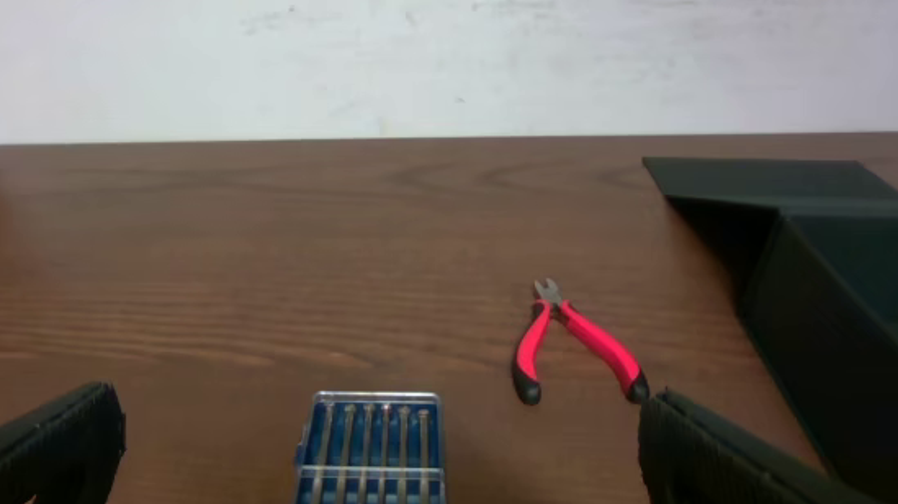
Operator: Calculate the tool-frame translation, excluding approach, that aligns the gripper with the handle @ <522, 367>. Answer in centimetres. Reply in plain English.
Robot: To line the gripper up with the handle @ <522, 367> in its own frame, it should move 7.9 centimetres right and 13.2 centimetres down.
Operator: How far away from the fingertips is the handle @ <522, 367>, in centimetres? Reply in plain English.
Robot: Measured at the fingertips, my distance to the handle @ <522, 367> is 22.6 centimetres.
